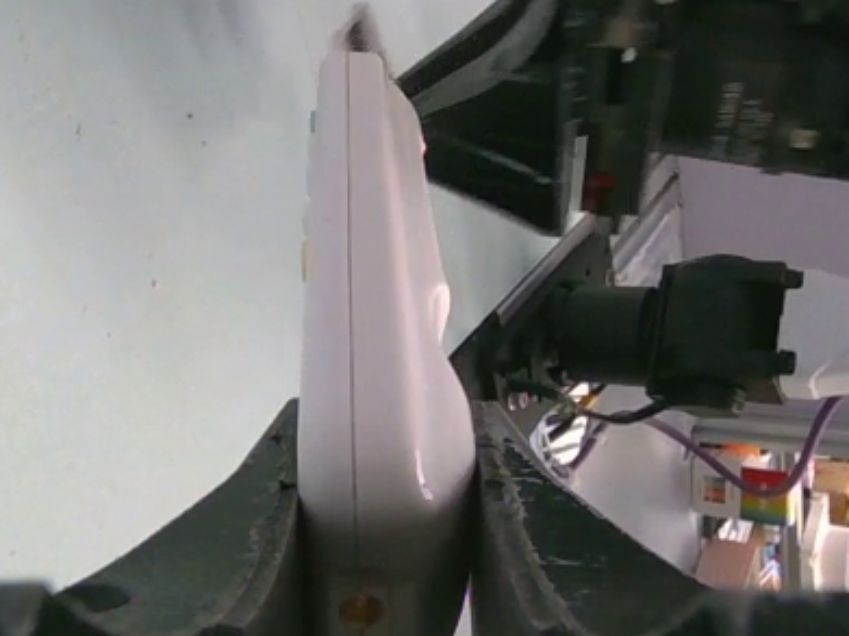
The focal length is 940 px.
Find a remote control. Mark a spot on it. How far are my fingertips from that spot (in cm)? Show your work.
Where the fingertips would meet: pixel (400, 419), depth ≈ 14.9 cm
Remote control: pixel (372, 320), depth ≈ 12.0 cm
Forward = object depth - fingertip depth = 12.0 - 14.9 = -2.9 cm
Right of the fingertips ≈ -0.3 cm
Down from the fingertips ≈ -1.6 cm
Straight-line distance = sqrt(forward^2 + right^2 + down^2) = sqrt((-2.9)^2 + (-0.3)^2 + (-1.6)^2) = 3.3 cm
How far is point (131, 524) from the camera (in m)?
0.313
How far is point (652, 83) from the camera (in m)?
0.253
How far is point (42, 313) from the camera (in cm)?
28.1
